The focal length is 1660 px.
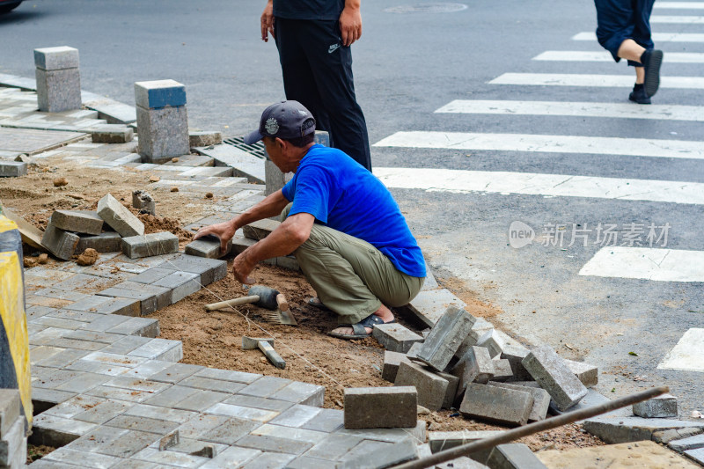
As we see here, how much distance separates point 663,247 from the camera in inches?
446

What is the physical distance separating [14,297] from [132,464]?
73 cm

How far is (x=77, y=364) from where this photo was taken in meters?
7.42

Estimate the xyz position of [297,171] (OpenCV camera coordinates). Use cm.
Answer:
(-29, -34, 887)

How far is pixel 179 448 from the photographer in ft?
19.9

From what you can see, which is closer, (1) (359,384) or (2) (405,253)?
(1) (359,384)

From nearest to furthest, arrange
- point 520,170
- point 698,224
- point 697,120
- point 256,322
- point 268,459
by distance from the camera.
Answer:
point 268,459 < point 256,322 < point 698,224 < point 520,170 < point 697,120

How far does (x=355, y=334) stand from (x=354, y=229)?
2.19ft

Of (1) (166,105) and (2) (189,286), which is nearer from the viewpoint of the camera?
(2) (189,286)

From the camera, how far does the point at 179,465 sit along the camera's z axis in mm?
5832

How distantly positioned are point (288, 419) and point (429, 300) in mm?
3356

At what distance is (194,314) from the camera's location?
914cm

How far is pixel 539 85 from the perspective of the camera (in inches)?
810

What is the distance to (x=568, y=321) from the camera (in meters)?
9.48

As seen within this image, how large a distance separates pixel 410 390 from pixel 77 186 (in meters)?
7.62

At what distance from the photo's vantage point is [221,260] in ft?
34.2

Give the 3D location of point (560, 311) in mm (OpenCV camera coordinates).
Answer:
(1217, 448, 9727)

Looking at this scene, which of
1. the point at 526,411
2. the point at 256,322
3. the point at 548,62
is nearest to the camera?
the point at 526,411

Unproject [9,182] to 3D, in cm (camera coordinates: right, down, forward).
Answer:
(-280, -42, 1358)

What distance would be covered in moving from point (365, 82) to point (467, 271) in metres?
10.6

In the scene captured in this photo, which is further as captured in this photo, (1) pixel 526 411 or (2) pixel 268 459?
(1) pixel 526 411

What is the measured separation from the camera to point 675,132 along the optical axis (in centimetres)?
1666

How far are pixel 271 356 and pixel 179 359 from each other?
1.43 ft
